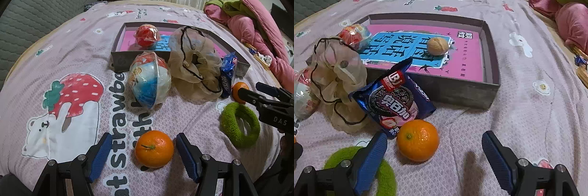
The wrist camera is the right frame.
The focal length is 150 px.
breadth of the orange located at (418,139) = 3.7 centimetres
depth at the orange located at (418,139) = 11.8 centimetres
